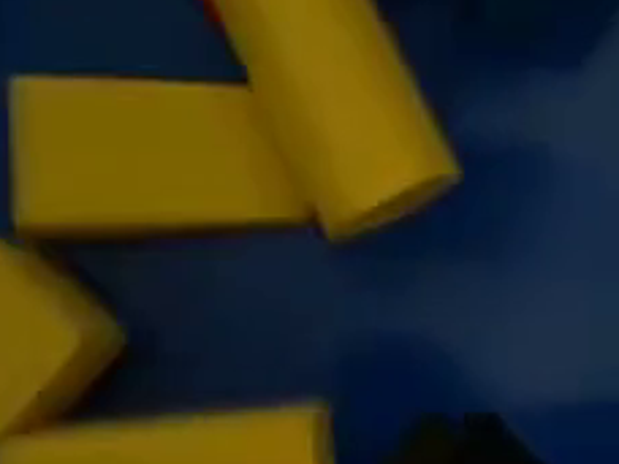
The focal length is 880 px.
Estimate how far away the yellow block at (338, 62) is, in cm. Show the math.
Real span: about 2.8 cm
Edges: (259, 103), (392, 35)
Span in pixels = sqrt((392 - 259)^2 + (103 - 35)^2) = 149 px
Distance from the camera = focal length * real span / span in pixels = 880 * 2.8 / 149 = 16.5 cm
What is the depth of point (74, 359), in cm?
16.1
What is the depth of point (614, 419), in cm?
18.7
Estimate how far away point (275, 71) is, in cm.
16.2
